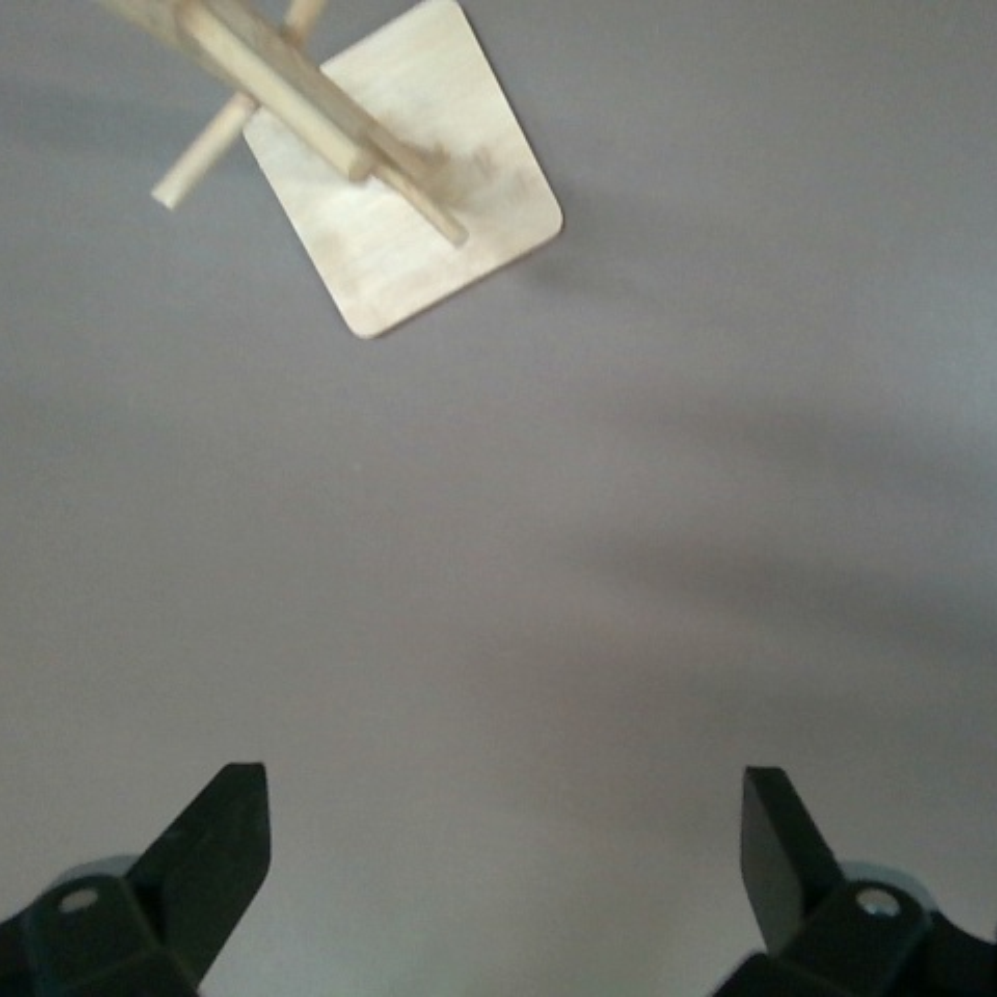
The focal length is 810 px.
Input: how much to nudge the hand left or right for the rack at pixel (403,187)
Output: 6.2 centimetres left
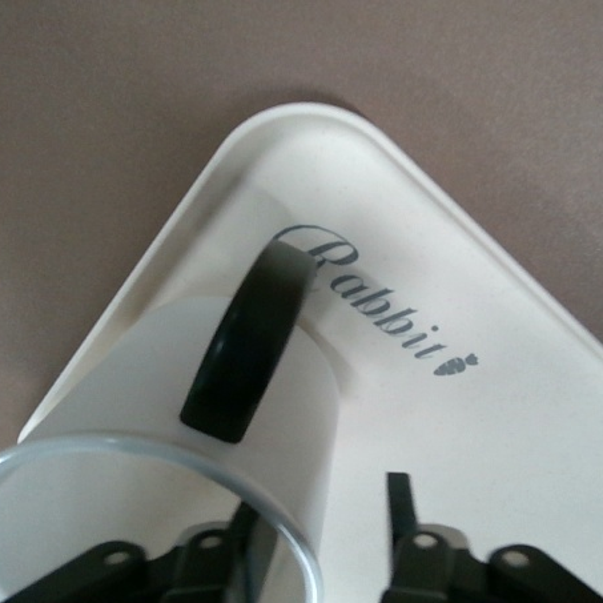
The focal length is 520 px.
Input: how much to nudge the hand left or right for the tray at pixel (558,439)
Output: 8.9 centimetres right
